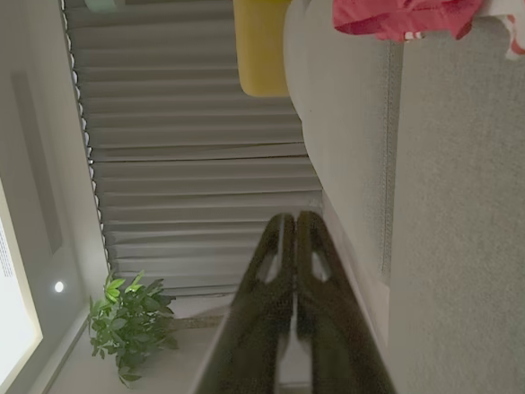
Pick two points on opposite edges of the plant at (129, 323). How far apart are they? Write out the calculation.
Real size ≈ 73.4 cm
Opposite edges: (92, 354), (166, 295)
Size in pixels = √((166 − 92)² + (354 − 295)²) = 95 px
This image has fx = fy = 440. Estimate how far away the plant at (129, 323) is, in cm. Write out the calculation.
Depth = focal length × real size ÷ size in pixels = 440 × 73.4 ÷ 95 = 340.0 cm
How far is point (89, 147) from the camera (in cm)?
368.7
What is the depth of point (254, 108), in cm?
364.5
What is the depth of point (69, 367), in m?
3.362
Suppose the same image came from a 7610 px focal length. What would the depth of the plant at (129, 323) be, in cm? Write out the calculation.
Depth = focal length × real size ÷ size in pixels = 7610 × 73.4 ÷ 95 = 5879.7 cm
